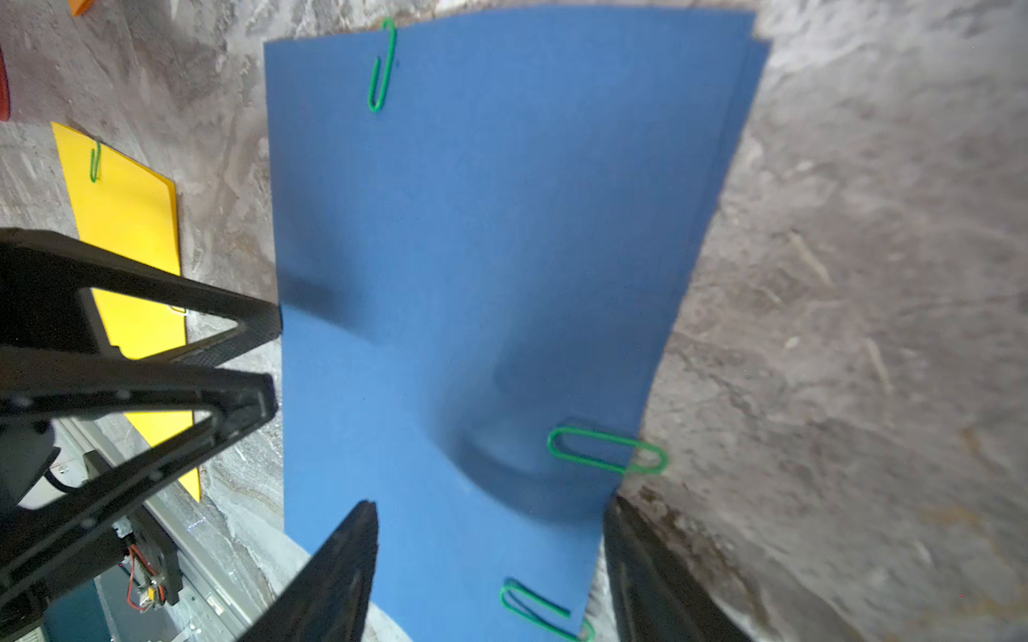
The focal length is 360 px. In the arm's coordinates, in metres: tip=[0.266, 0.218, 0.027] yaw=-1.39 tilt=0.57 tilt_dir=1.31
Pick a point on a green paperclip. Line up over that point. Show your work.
Green paperclip: pixel (95, 162)
Where the gripper would land: (523, 483)
Gap right in the picture ~ -0.298 m
Gap up in the picture ~ 0.106 m
Picture right, in the arm's axes = (cos(yaw), sin(yaw)) = (cos(-1.39), sin(-1.39)) = (0.180, -0.984)
Picture up, in the arm's axes = (-sin(yaw), cos(yaw)) = (0.984, 0.180)
Move = gap right * picture right + gap up * picture up = -0.298 * (0.180, -0.984) + 0.106 * (0.984, 0.180) = (0.051, 0.312) m
Target = tip + move = (0.266, 0.218) + (0.051, 0.312) = (0.317, 0.530) m
Length of the move = sqrt(0.051**2 + 0.312**2) = 0.316 m
Already lined up (within 0.02 m)? 0.316 >= 0.02, so no
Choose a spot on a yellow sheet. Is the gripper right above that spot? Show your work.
Yellow sheet: pixel (128, 222)
Where the gripper would land: (523, 483)
Gap right in the picture ~ -0.266 m
Gap up in the picture ~ 0.072 m
Picture right, in the arm's axes = (cos(yaw), sin(yaw)) = (cos(-1.39), sin(-1.39)) = (0.180, -0.984)
Picture up, in the arm's axes = (-sin(yaw), cos(yaw)) = (0.984, 0.180)
Move = gap right * picture right + gap up * picture up = -0.266 * (0.180, -0.984) + 0.072 * (0.984, 0.180) = (0.023, 0.275) m
Target = tip + move = (0.266, 0.218) + (0.023, 0.275) = (0.289, 0.493) m
Length of the move = sqrt(0.023**2 + 0.275**2) = 0.276 m
Lined up (within 0.02 m)? 0.276 >= 0.02, so no
